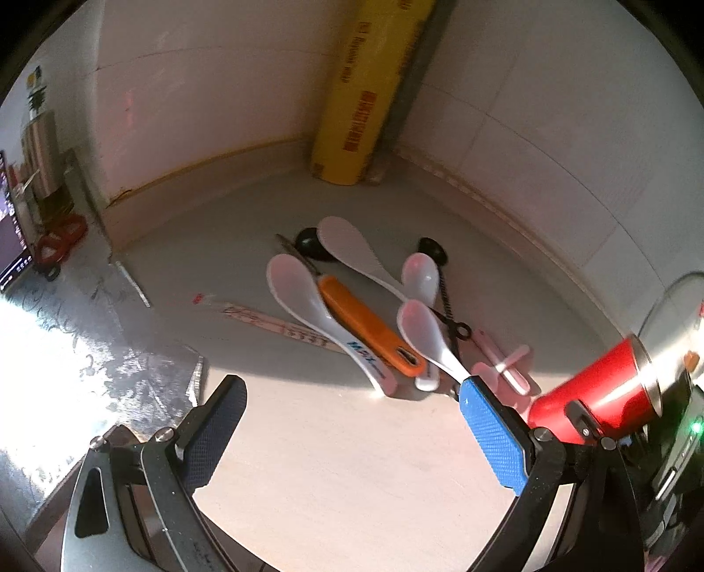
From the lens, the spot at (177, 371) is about 16.4 cm away.
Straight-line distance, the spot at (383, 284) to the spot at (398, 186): 26.7 cm.
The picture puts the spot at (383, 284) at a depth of 25.6 cm.
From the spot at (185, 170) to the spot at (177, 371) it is 21.7 cm.
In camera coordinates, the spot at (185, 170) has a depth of 23.6 cm.
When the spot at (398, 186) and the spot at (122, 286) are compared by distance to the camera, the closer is the spot at (122, 286).
